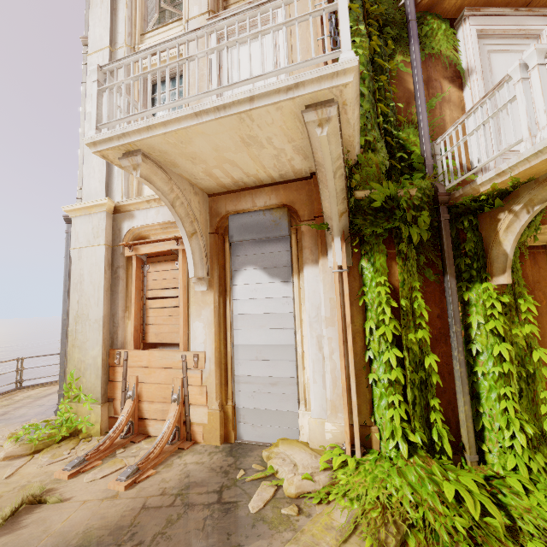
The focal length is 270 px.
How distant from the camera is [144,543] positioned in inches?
112

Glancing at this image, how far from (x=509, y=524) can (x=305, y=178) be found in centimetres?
544

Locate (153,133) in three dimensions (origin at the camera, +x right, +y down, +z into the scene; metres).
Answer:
(-1.51, -1.76, 3.44)

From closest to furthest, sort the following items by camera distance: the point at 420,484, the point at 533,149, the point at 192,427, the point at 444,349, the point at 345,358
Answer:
the point at 533,149, the point at 420,484, the point at 345,358, the point at 444,349, the point at 192,427

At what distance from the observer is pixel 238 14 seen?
3.22m

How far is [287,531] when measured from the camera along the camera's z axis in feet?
9.56

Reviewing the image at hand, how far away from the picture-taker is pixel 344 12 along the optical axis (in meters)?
2.81

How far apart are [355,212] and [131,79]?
11.9 ft

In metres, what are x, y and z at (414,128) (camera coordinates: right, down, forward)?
(2.56, -2.63, 4.96)

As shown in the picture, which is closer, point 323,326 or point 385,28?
point 323,326

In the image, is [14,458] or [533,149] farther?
[14,458]

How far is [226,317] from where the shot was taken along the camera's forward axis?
515cm

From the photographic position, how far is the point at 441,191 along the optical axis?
4.35m

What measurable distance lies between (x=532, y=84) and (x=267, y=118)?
9.91 feet

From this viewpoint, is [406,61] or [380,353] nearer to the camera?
[380,353]

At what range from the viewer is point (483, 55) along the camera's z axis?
506 centimetres

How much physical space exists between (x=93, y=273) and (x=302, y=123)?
513cm

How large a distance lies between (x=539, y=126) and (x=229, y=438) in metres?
6.17

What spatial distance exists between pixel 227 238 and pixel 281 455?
12.3ft

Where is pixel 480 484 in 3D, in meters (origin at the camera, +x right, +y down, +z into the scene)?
(2.65, 2.69, 3.50)

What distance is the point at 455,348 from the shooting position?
410 centimetres

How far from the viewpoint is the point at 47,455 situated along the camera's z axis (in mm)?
4586

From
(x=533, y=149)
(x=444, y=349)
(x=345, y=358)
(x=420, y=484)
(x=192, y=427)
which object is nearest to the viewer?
(x=533, y=149)
